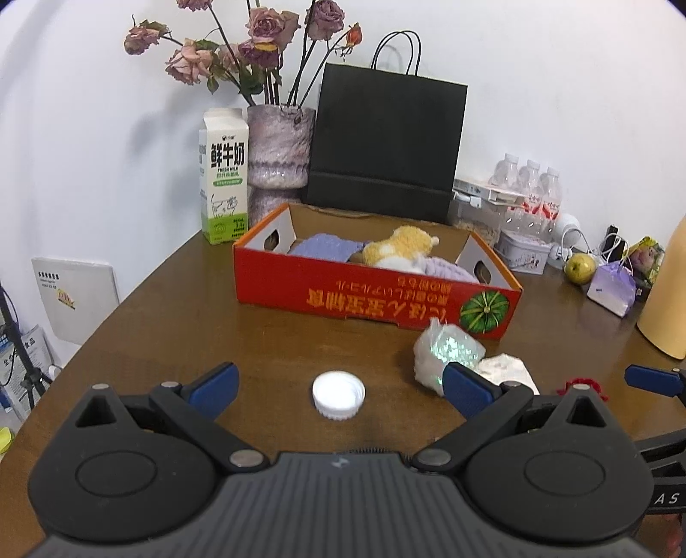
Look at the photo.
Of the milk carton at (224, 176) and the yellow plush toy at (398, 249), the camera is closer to the yellow plush toy.
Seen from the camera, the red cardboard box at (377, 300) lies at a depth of 33.7 cm.
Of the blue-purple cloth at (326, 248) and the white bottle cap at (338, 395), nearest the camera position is the white bottle cap.
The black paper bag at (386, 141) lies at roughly 49.6 cm from the camera.
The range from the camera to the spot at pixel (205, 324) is 31.8 cm.
